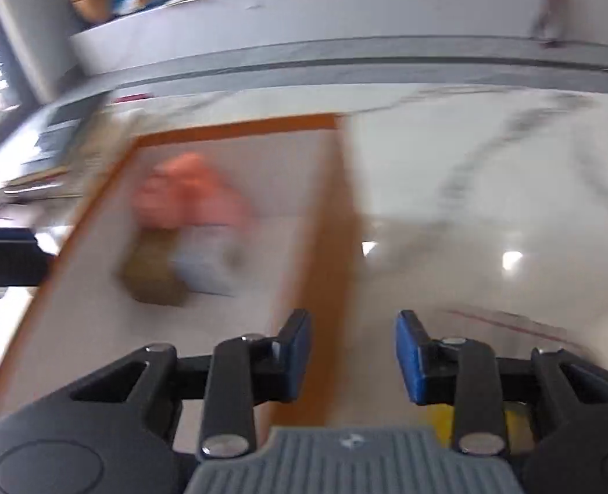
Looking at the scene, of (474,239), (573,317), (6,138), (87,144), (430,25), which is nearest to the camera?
(573,317)

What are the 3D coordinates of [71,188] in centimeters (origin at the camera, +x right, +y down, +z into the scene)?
(-34.7, -8.0, 57.8)

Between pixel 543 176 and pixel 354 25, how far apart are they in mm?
1488

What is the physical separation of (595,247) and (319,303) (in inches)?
9.72

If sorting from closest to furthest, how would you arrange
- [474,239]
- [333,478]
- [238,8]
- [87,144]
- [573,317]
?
[333,478]
[573,317]
[474,239]
[87,144]
[238,8]

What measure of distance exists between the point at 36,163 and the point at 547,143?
71.2 centimetres

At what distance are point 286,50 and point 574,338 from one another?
1.73 meters

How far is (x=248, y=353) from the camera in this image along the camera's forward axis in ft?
0.32

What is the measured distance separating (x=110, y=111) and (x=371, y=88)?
0.44 meters

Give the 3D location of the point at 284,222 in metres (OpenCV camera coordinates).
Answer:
(-0.019, -0.023, 0.424)

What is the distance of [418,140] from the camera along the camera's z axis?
46.8 cm

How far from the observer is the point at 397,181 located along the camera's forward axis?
1.411ft

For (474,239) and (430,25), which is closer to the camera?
(474,239)

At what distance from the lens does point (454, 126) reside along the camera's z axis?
0.47 m

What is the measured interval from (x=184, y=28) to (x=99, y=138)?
5.084 ft

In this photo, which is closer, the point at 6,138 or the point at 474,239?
the point at 474,239

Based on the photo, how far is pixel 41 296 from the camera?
0.29 m

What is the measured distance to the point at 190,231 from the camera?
1.265 ft

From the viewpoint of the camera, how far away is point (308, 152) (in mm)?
364

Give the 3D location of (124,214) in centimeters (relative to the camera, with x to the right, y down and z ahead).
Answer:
(-16.8, -2.8, 38.4)

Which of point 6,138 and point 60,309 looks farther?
point 6,138

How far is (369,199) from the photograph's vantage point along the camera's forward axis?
42.3 cm

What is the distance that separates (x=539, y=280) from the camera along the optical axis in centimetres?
31.2
